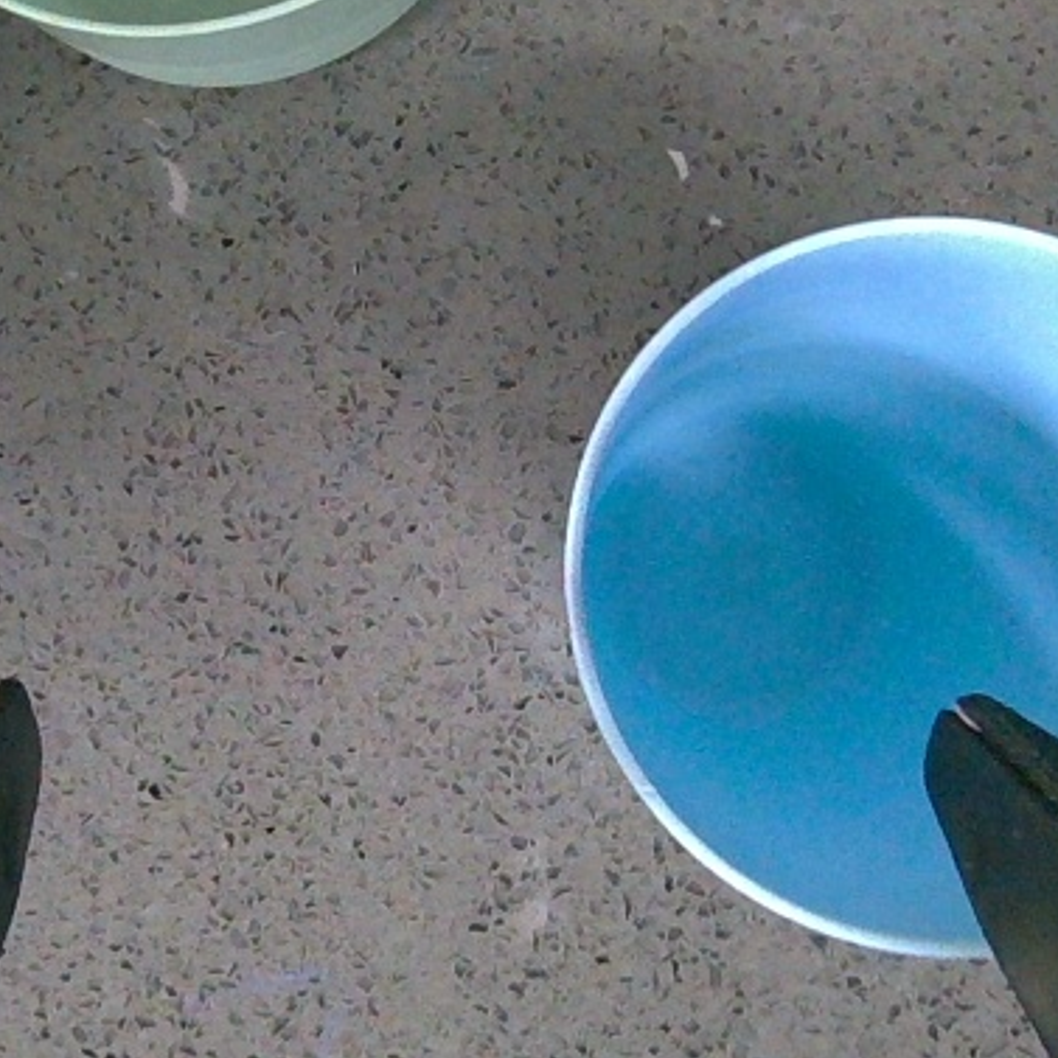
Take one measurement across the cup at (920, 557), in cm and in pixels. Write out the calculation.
Real size ≈ 7.3 cm
Endpoints: (920, 220), (920, 952)
Apparent size = 952 - 220 = 732 px
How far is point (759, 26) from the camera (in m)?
0.21
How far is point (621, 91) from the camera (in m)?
0.21
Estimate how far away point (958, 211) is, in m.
0.20
